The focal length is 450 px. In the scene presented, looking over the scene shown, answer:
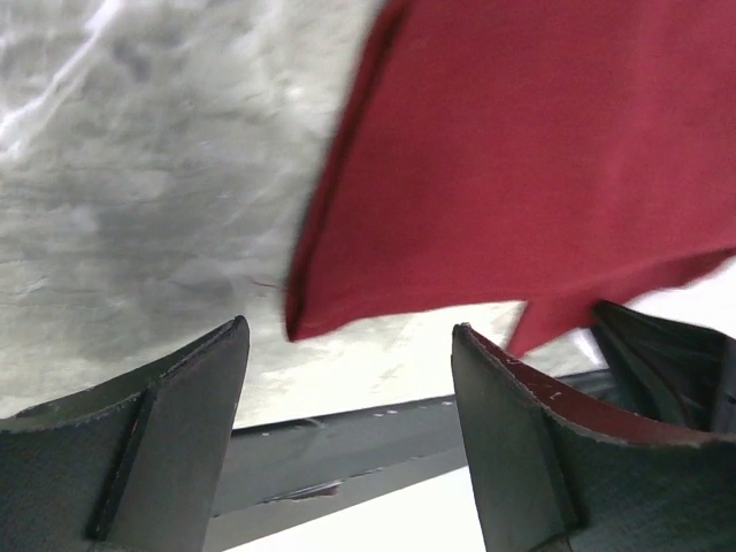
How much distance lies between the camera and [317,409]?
23.1cm

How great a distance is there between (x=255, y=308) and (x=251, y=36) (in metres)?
0.090

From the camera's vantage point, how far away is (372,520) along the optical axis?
40.0 centimetres

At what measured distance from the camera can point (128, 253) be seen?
0.122 meters

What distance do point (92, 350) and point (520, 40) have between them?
6.36 inches

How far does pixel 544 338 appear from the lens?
12.08 inches

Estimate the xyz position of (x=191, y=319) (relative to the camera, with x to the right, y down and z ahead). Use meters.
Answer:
(-0.058, 0.013, 0.149)

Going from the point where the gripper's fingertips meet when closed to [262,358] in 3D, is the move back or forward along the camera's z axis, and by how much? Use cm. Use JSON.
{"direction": "forward", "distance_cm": 3.2}

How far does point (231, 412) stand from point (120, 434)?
0.060m

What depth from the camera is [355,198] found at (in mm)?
146

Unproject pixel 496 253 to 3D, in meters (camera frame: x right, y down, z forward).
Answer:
(0.058, -0.011, 0.202)

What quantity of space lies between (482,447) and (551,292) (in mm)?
172

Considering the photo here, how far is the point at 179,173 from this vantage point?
11.4 cm

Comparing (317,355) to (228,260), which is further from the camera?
(317,355)

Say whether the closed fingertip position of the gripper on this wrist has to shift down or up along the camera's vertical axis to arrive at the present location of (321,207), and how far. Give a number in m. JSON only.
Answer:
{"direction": "up", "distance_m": 0.040}

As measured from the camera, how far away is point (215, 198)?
0.124m

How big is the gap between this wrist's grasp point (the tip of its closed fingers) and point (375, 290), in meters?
0.036

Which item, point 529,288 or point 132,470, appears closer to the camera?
point 132,470

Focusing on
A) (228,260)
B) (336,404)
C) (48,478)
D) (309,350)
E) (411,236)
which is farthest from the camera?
(336,404)

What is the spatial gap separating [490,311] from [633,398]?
12.1 cm

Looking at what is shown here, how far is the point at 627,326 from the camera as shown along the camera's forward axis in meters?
0.298

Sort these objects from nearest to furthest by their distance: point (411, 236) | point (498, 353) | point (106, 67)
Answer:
1. point (106, 67)
2. point (498, 353)
3. point (411, 236)

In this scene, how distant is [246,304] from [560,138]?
0.435ft

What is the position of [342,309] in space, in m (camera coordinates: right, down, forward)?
(-0.010, 0.012, 0.181)

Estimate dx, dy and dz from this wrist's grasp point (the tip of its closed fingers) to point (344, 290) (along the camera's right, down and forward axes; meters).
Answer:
(-0.003, -0.013, 0.025)

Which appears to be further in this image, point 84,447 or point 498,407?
point 498,407

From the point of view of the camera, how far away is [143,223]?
119 millimetres
